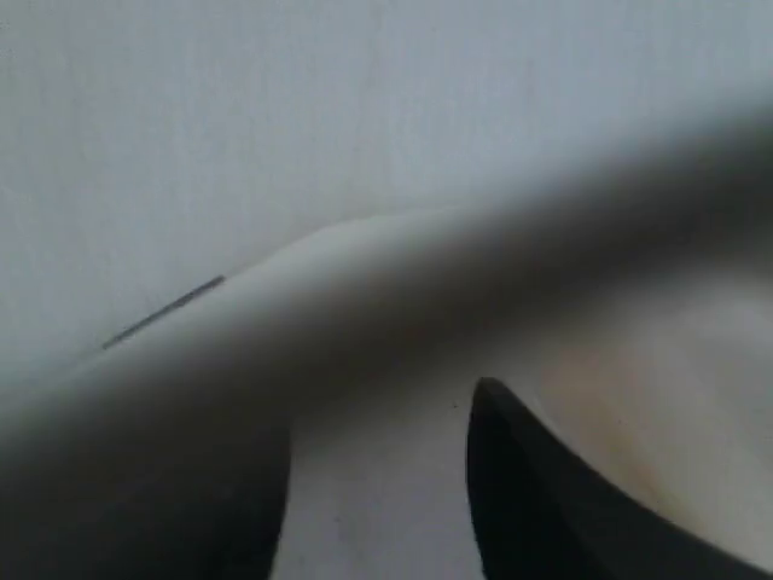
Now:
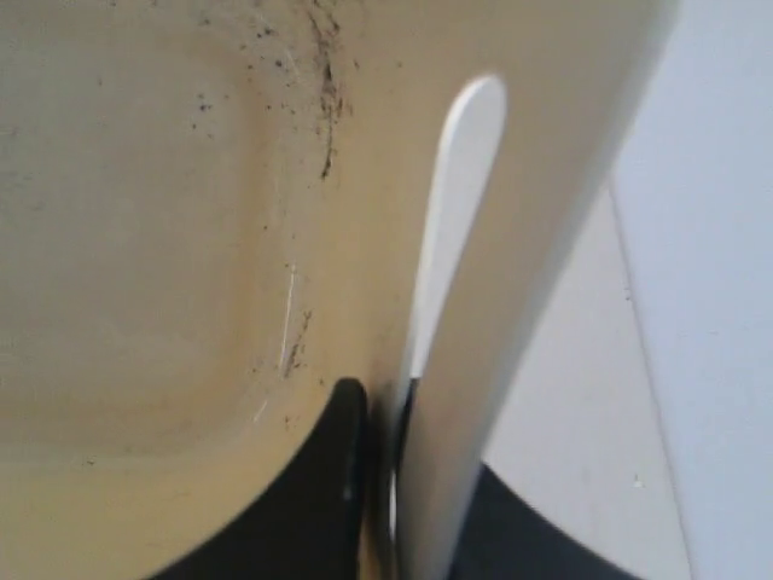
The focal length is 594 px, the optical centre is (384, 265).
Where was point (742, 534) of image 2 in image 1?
out of view
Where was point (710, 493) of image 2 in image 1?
out of view
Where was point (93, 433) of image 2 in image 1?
out of view
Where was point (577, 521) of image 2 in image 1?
out of view
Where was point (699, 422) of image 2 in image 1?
out of view
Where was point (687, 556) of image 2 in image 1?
out of view
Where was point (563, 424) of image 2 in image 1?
out of view
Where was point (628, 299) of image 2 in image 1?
out of view
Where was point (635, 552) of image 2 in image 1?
out of view
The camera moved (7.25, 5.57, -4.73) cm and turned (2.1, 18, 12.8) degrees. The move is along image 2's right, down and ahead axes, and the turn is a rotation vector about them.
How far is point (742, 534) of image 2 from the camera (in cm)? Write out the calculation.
Same point in image 1: out of view, so can't triangulate
Estimated depth ≈ 33.1 cm
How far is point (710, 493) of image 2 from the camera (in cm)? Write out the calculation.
Same point in image 1: out of view, so can't triangulate
Estimated depth ≈ 31.6 cm
